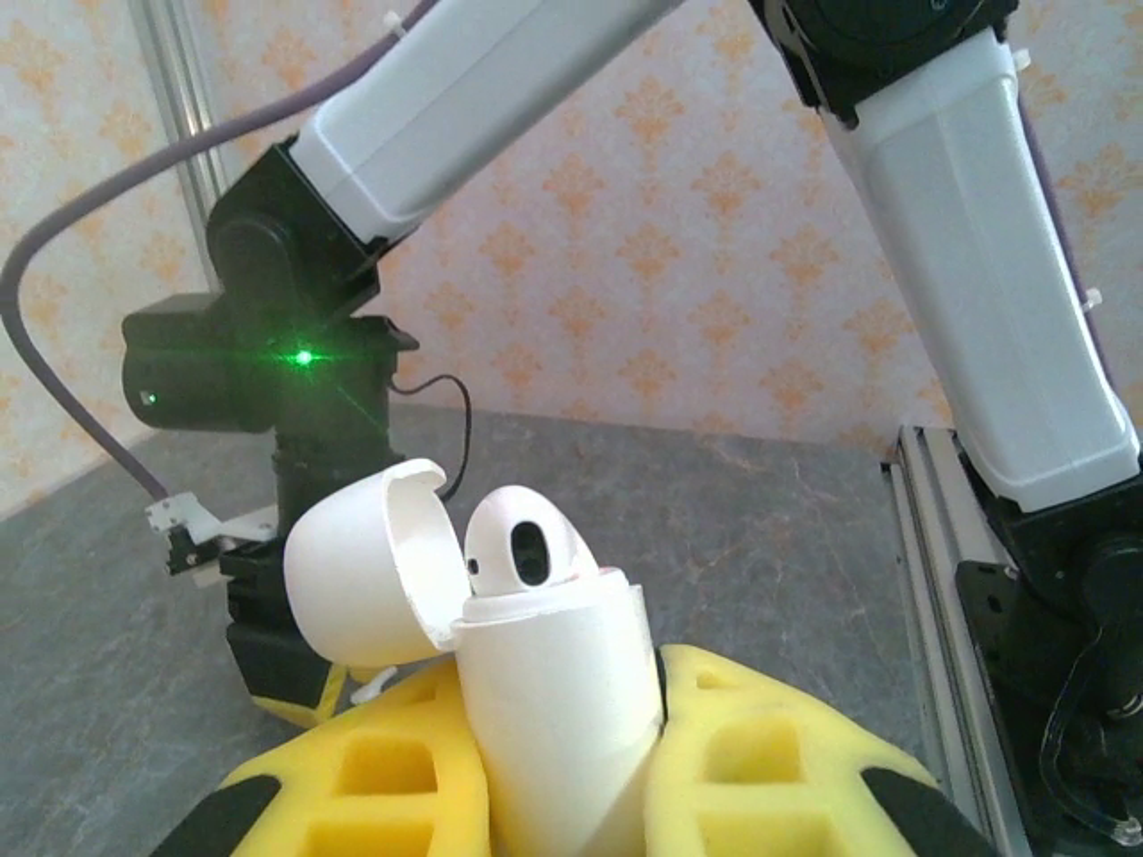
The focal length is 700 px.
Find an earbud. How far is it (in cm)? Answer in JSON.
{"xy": [522, 545], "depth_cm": 7.3}
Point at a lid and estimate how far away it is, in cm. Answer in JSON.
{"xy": [375, 572], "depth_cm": 6.9}
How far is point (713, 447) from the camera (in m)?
0.645
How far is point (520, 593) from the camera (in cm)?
6.8
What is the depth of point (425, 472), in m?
0.087
